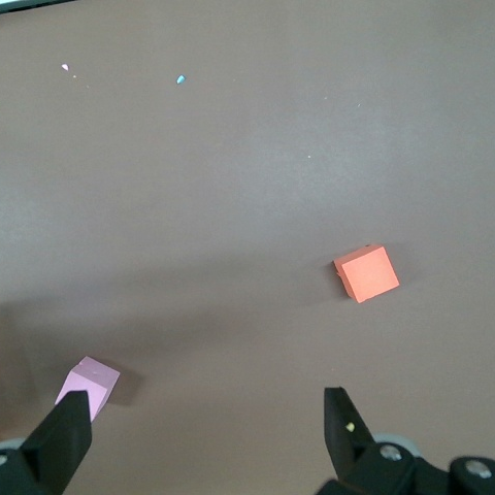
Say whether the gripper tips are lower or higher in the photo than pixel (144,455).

Higher.

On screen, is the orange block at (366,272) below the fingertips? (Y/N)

N.

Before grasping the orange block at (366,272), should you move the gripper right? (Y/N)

Y.

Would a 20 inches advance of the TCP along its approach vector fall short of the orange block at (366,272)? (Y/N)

N.

